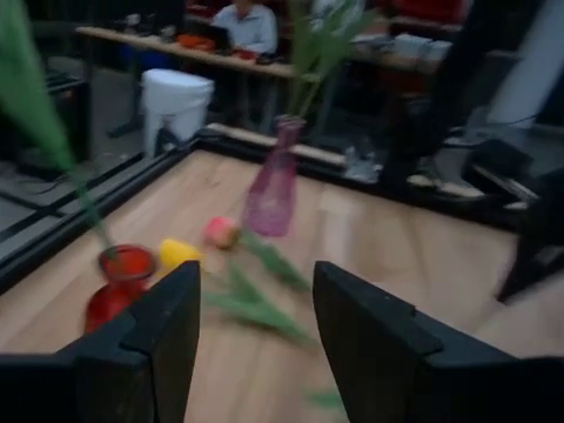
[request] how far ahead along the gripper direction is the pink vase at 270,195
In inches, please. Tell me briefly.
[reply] About 14.4 inches along the axis.
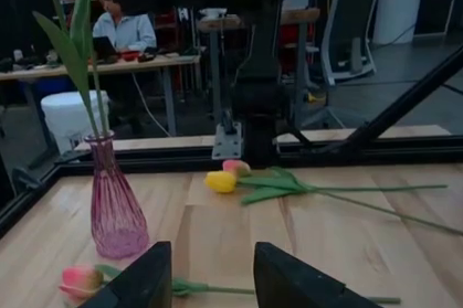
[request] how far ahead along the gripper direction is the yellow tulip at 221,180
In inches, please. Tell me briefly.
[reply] About 16.5 inches along the axis.
